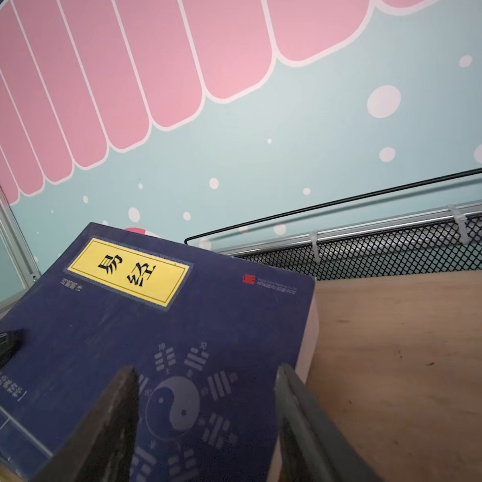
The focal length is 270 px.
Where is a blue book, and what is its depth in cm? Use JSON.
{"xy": [195, 315], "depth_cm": 15.0}
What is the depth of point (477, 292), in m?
0.17
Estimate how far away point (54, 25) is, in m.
0.47
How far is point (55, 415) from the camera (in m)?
0.13
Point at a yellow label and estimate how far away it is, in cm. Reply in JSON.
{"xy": [142, 275], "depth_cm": 17.9}
